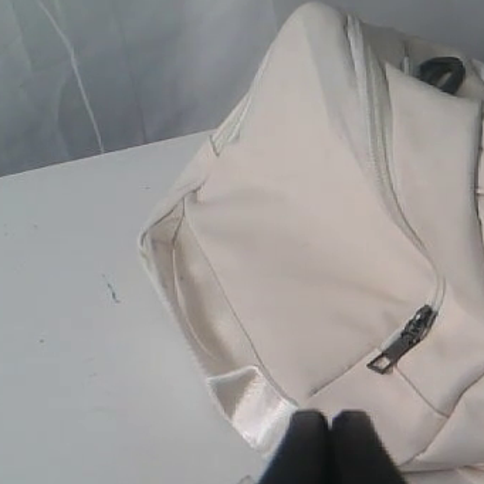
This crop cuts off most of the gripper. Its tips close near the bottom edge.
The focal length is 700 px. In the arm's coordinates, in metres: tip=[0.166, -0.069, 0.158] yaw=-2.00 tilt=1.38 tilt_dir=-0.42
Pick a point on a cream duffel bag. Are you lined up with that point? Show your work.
Cream duffel bag: pixel (480, 256)
Going straight down, the gripper lands: below the picture
Gap right in the picture ≈ 0.057 m
Gap up in the picture ≈ 0.139 m
Picture right, in the arm's axes = (cos(yaw), sin(yaw)) = (cos(-2.00), sin(-2.00)) = (-0.416, -0.909)
Picture up, in the arm's axes = (-sin(yaw), cos(yaw)) = (0.909, -0.416)
Move = gap right * picture right + gap up * picture up = 0.057 * (-0.416, -0.909) + 0.139 * (0.909, -0.416) = (0.103, -0.110) m
Goal = tip + move = (0.166, -0.069) + (0.103, -0.110) = (0.269, -0.179) m
Length of the move = sqrt(0.103^2 + (-0.110)^2) = 0.151 m
Lined up (within 0.02 m)? 0.151 >= 0.02, so no
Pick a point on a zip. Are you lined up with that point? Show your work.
Zip: pixel (369, 73)
Going straight down, the gripper lands: below the picture
Gap right in the picture ≈ 0.019 m
Gap up in the picture ≈ 0.192 m
Picture right, in the arm's axes = (cos(yaw), sin(yaw)) = (cos(-2.00), sin(-2.00)) = (-0.416, -0.909)
Picture up, in the arm's axes = (-sin(yaw), cos(yaw)) = (0.909, -0.416)
Move = gap right * picture right + gap up * picture up = 0.019 * (-0.416, -0.909) + 0.192 * (0.909, -0.416) = (0.167, -0.097) m
Goal = tip + move = (0.166, -0.069) + (0.167, -0.097) = (0.333, -0.166) m
Length of the move = sqrt(0.167^2 + (-0.097)^2) = 0.193 m
Lined up (within 0.02 m)? 0.193 >= 0.02, so no
